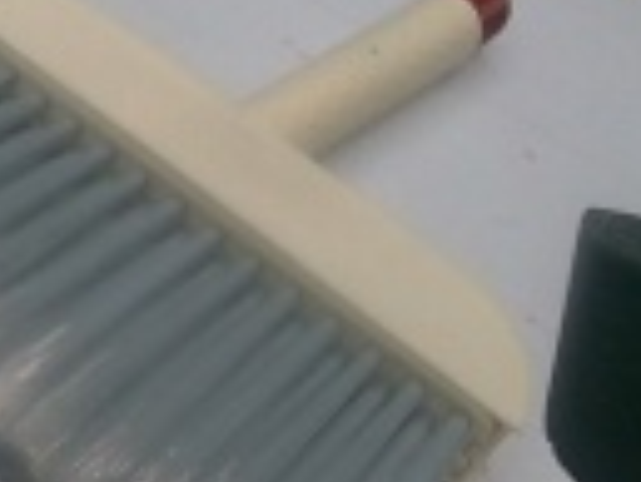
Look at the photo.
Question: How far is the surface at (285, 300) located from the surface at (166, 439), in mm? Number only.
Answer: 41

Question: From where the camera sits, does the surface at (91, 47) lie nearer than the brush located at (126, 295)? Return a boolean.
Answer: false

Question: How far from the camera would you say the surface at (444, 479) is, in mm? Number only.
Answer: 214

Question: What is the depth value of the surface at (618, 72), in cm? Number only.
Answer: 39.1

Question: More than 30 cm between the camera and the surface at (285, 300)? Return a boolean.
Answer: false

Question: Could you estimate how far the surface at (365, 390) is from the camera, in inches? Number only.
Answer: 8.0

